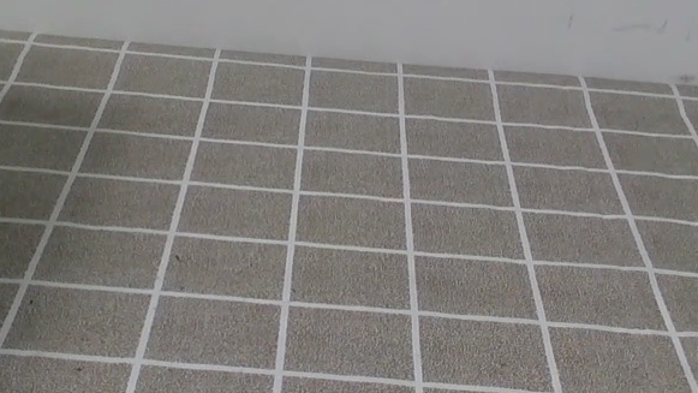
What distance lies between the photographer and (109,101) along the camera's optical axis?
528mm

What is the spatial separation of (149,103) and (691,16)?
28.2 centimetres

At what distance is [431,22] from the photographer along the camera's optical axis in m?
0.576

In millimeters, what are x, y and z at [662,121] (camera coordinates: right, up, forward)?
(154, 36, 548)

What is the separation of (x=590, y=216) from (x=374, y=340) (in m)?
0.132

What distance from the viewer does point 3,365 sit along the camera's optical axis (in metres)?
0.360

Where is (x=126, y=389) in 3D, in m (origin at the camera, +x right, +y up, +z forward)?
(-0.073, -0.064, 0.354)

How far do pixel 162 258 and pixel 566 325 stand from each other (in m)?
0.155

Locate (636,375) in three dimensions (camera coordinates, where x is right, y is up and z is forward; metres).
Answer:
(0.099, -0.062, 0.379)

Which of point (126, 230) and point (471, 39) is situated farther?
point (471, 39)

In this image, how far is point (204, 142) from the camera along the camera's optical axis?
499mm

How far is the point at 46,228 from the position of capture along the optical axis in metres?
0.430

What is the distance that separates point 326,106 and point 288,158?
55mm

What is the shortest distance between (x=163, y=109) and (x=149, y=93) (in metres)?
0.019

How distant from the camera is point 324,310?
1.303 ft

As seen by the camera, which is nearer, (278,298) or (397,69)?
(278,298)

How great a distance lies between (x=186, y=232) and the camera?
0.436 m

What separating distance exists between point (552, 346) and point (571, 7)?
24.1 cm

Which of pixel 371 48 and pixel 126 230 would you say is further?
pixel 371 48

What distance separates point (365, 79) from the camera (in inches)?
22.23

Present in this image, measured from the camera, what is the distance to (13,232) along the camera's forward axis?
42.7 centimetres
